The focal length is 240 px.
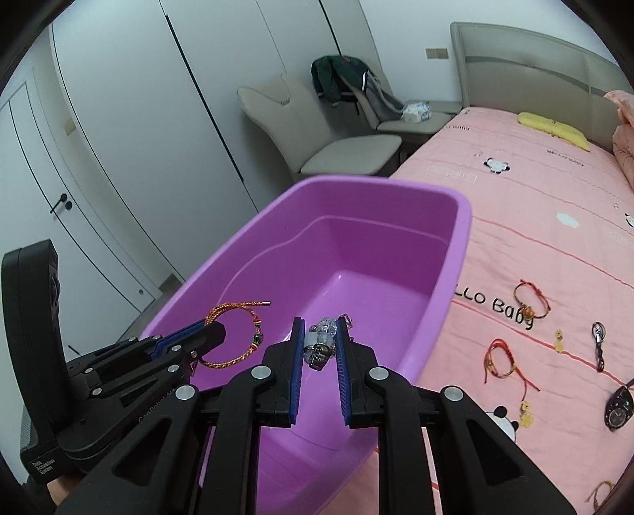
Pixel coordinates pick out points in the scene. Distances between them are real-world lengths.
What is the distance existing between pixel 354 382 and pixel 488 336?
31.8cm

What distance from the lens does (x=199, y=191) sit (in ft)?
3.103

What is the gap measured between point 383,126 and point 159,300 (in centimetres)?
182.4

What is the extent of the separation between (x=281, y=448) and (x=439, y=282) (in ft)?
0.934

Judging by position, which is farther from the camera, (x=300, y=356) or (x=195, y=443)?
(x=300, y=356)

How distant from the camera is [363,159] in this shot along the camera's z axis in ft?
2.884

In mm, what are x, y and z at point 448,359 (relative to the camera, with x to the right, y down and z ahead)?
(178, 122, 285)

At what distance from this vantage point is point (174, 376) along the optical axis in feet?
0.324

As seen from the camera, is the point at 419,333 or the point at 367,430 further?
the point at 419,333

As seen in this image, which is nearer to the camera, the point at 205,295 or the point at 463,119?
the point at 205,295

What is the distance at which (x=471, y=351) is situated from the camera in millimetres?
279

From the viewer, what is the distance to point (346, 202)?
343 mm

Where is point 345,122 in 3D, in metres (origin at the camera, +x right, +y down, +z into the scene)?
(0.178, -0.982, 1.396)

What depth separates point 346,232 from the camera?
15.06 inches

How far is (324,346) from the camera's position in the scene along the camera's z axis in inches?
4.25

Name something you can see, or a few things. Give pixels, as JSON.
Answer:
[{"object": "beaded bracelet", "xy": [322, 345]}, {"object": "pink bedsheet", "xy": [535, 222]}, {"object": "dark watch", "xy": [619, 404]}]

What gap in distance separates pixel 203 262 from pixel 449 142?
1.200m

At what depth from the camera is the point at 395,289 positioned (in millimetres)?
390
